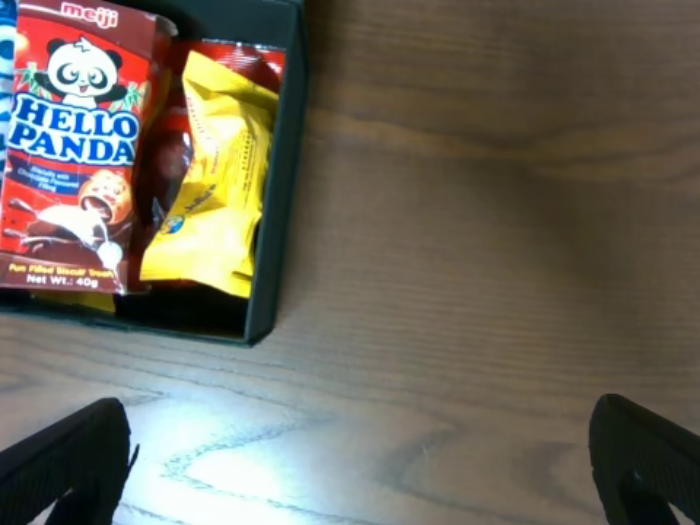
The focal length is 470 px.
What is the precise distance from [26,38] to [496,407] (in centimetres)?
33.0

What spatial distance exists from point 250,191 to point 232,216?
0.049ft

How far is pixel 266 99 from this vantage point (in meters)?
0.264

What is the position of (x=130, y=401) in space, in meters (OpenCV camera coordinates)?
(-0.143, 0.091, 0.308)

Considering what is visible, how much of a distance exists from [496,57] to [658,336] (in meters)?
0.220

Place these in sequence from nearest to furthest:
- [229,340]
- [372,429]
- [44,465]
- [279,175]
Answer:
[44,465], [229,340], [279,175], [372,429]

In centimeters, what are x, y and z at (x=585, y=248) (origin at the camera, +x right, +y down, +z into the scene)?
(16.0, -0.9, 32.0)

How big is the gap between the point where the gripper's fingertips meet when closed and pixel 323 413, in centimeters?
22.7

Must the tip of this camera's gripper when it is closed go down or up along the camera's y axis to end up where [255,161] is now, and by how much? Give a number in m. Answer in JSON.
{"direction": "up", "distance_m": 0.084}

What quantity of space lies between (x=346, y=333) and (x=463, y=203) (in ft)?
0.384

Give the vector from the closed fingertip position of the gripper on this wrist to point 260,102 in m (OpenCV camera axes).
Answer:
(-0.050, -0.123, 0.166)

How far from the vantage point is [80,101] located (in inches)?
8.65

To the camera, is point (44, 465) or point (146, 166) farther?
point (146, 166)

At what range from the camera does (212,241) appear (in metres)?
0.229

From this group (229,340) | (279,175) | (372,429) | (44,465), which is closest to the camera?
(44,465)

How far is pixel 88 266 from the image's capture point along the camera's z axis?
22.3cm

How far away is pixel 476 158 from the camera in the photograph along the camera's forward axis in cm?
32.1

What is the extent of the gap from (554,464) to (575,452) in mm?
16

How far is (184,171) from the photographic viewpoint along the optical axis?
25.9 cm

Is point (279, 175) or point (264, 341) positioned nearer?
point (279, 175)

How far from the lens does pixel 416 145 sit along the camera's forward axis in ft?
1.049

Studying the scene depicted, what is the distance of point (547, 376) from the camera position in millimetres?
316

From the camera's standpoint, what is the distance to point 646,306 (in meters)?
0.319

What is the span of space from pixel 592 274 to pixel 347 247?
6.59 inches

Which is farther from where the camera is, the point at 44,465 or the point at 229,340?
the point at 229,340

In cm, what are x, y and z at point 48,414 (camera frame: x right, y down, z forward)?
(-19.6, 9.9, 30.6)

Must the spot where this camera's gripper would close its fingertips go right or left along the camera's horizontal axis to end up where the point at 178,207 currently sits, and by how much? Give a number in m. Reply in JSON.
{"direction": "left", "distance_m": 0.085}
